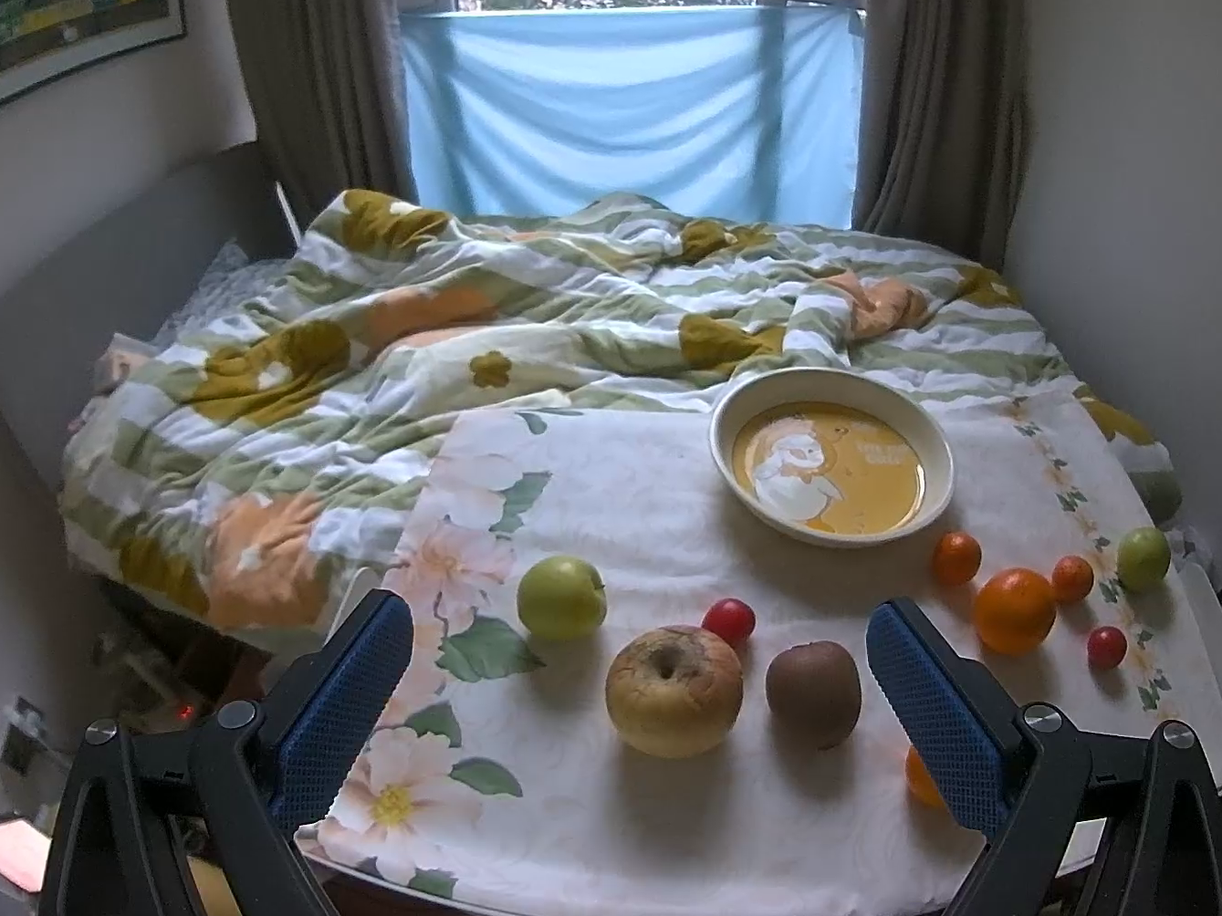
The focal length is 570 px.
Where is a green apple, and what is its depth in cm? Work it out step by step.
Position in the image: (562, 595)
Edge pixels: (517, 598), (605, 598)
Size in the image = 605 - 517 = 88 px
Actual size ~ 5.2 cm
Depth = focal length * actual size / size in the image = 570 * 5.2 / 88 = 33.7 cm
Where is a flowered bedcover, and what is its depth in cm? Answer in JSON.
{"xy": [253, 467], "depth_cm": 72.3}
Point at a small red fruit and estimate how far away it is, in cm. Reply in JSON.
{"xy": [729, 619], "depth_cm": 32.3}
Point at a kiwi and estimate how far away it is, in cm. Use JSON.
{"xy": [816, 698], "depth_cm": 26.6}
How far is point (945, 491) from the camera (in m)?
0.378
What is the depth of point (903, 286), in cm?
100.3
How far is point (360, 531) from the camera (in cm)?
63.7
